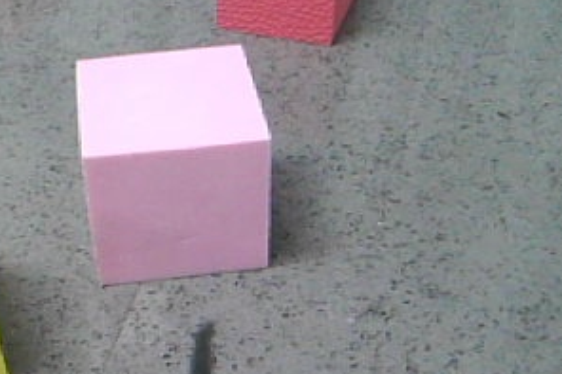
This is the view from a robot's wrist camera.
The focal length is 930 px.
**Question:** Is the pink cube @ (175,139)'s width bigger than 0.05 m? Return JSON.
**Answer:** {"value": true}

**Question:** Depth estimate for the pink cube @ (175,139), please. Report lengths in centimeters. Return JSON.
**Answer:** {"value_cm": 30.5}

